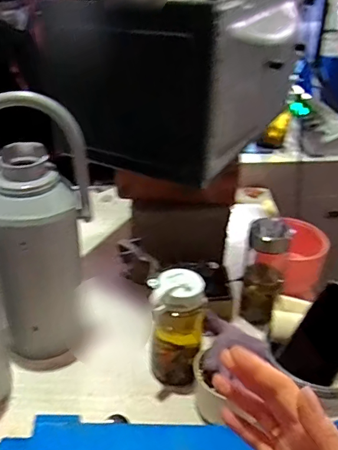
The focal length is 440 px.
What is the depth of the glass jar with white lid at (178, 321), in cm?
70.9
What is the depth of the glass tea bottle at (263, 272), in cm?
81.6
